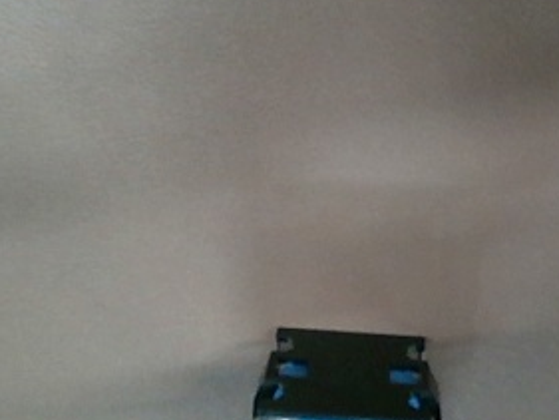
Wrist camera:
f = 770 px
Input: What is the depth value of the spot at (402, 215)? Answer in a sentence.
Output: It's roughly 15.1 centimeters from the lens.
Input: Range to the spot at (259, 375)? Tell me briefly.
Output: About 17.3 centimeters.
Input: Check: the spot at (4, 76) nearer than 37 centimeters to camera? Answer yes or no.
Output: yes
Input: What's the depth to the spot at (40, 36)? Tell me briefly.
Output: Roughly 14.6 centimeters.
Input: Next, the distance between the spot at (540, 26) and the spot at (406, 186). Tell me briefly.
Output: Estimated: 3.9 centimeters.
Input: Where along the depth axis is the spot at (540, 26), counting from the camera? Tell me briefly.
Output: Close to 13.2 centimeters.
Input: What is the distance between the spot at (4, 76) and the spot at (259, 375), measured point to point? Tell me briefly.
Output: About 7.9 centimeters apart.
Input: How far is the spot at (295, 66) from me, looking through this camera? Tell me briefly.
Output: Roughly 14.2 centimeters.
